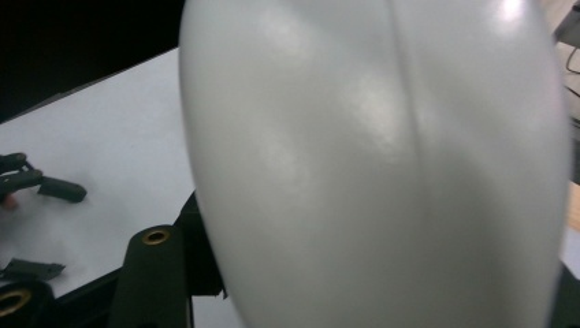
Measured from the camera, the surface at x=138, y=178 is 0.351m away.
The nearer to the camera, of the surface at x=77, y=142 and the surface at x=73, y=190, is the surface at x=73, y=190.
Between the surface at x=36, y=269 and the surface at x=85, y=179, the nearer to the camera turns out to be the surface at x=36, y=269.
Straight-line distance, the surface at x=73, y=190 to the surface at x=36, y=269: 0.086m.
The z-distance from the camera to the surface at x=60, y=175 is 0.352m.
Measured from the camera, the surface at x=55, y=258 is 0.293m away.
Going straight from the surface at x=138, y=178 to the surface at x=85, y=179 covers 0.063m.
